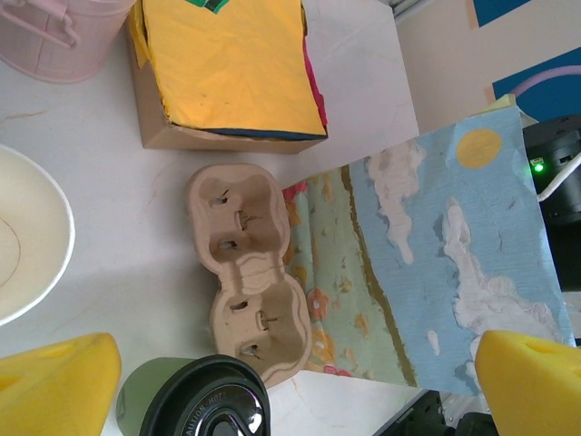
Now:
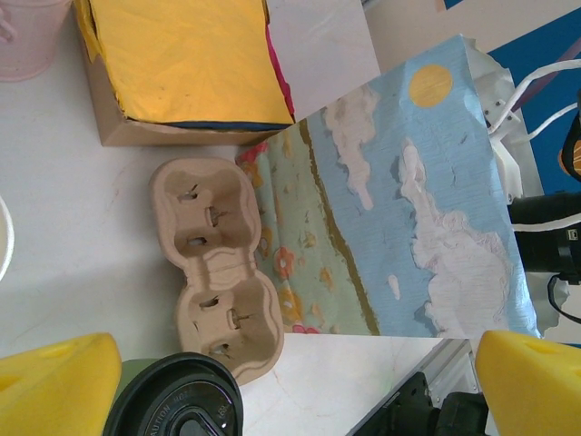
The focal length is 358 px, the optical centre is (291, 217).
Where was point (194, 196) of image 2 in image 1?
[224, 200]
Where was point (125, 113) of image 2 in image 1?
[170, 119]
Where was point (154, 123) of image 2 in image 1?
[195, 129]
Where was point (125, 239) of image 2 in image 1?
[160, 239]
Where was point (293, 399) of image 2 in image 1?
[310, 407]
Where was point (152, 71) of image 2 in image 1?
[196, 78]
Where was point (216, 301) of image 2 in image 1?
[246, 303]
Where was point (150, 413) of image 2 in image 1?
[186, 412]
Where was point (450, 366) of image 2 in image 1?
hidden
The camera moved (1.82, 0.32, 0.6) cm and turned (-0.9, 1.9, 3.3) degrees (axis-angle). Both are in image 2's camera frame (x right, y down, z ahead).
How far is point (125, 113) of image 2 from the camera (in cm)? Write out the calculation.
Same point in image 1: (170, 119)
Lens distortion: small
Corrected for the turn = (170, 119) rotated by (0.9, -1.9, -3.3) degrees = (150, 119)
Parallax in x = 150 - 125 = 25 px
Pixels from centre = 150 - 291 = -141 px
Depth = (focal length * move right - pixels from centre * move ahead) / parallax = (358 * 1.82 - (-141) * 0.6) / 25 = (651.56 - (-84.6)) / 25 = 736.16 / 25 = 29.4 cm
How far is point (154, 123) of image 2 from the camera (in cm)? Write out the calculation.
Same point in image 1: (195, 129)
Lens distortion: small
Corrected for the turn = (195, 129) rotated by (0.9, -1.9, -3.3) degrees = (177, 128)
Parallax in x = 177 - 154 = 23 px
Pixels from centre = 177 - 291 = -114 px
Depth = (focal length * move right - pixels from centre * move ahead) / parallax = (358 * 1.82 - (-114) * 0.6) / 23 = (651.56 - (-68.4)) / 23 = 719.96 / 23 = 31.3 cm
